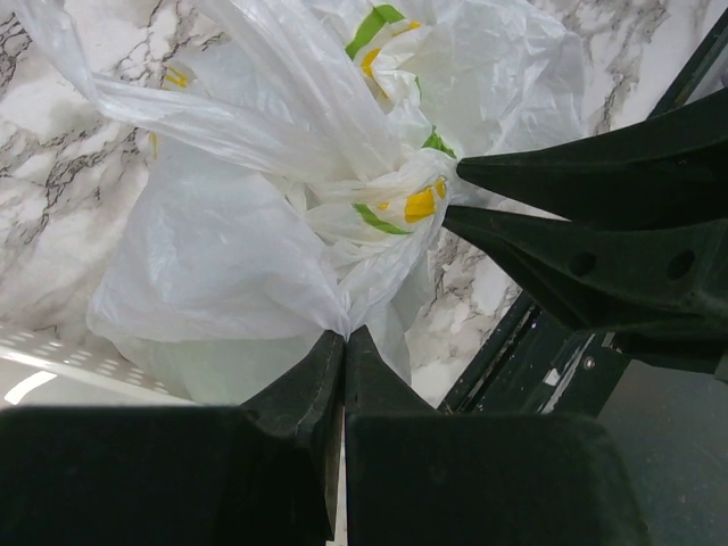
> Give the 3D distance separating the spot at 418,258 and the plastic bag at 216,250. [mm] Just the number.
62
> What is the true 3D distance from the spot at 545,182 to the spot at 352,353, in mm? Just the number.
102
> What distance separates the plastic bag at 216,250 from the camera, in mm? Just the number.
134
